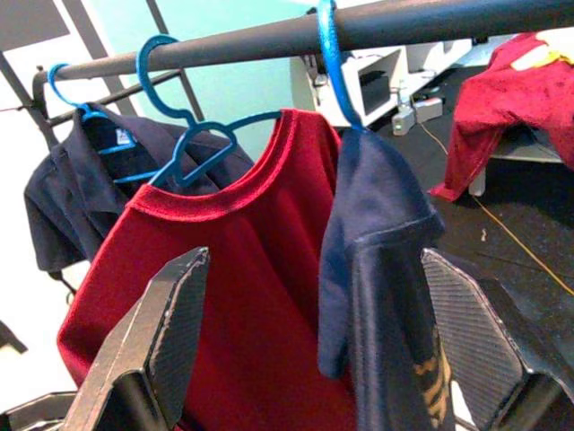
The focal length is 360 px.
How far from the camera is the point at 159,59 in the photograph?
24.5cm

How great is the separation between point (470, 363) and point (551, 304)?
999mm

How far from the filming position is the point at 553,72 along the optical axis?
0.913m

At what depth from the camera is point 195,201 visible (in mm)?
273

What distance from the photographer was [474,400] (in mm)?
82

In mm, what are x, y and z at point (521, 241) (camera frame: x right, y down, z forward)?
(680, 110, 1034)

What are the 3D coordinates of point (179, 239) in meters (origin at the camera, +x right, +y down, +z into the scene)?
(-0.080, 0.027, 0.271)

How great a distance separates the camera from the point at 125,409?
0.066 m

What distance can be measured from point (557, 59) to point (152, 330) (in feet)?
4.005

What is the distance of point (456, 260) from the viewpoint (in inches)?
3.93

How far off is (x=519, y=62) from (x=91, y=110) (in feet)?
3.641

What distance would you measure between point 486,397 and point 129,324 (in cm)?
7.8

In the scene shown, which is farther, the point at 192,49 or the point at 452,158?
the point at 452,158

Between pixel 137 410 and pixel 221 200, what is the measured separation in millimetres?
219

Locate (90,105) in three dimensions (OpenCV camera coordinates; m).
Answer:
(-0.221, -0.110, 0.407)

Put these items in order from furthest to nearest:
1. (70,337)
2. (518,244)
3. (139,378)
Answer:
(518,244), (70,337), (139,378)

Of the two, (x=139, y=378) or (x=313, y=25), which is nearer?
(x=139, y=378)

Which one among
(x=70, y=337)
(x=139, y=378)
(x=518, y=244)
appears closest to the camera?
(x=139, y=378)

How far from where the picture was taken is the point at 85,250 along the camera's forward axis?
45.3 cm

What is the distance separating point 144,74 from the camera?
0.252 metres

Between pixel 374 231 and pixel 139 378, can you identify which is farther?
pixel 374 231

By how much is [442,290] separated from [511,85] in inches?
42.55

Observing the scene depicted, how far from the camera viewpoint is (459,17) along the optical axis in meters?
0.125
